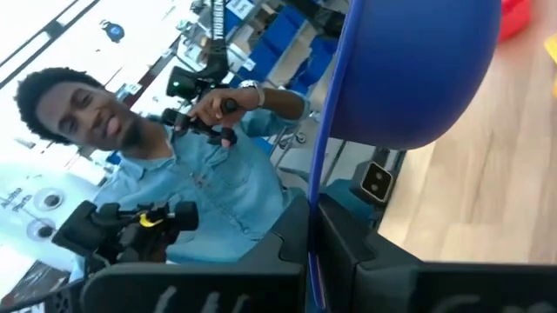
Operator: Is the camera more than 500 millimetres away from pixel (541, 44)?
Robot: No
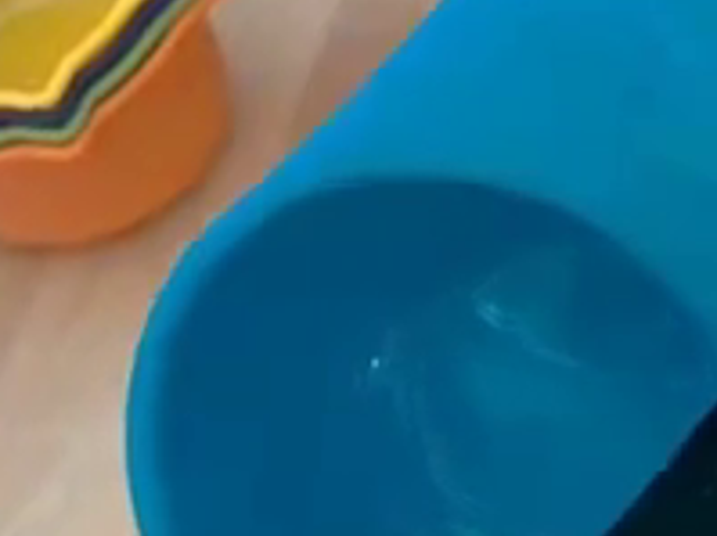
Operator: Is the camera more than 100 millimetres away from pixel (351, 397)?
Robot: Yes
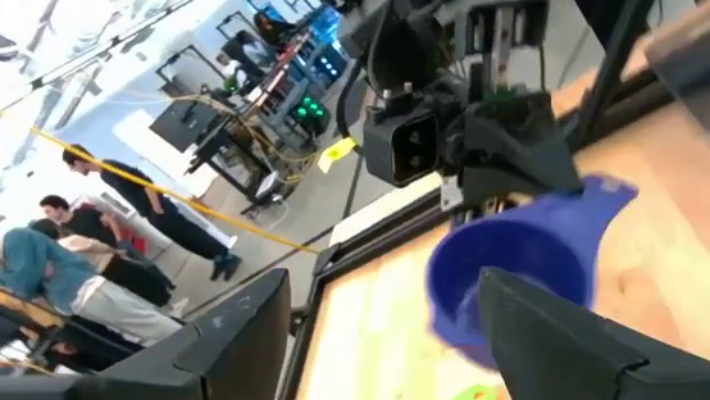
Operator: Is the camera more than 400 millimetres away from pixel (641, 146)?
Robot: Yes
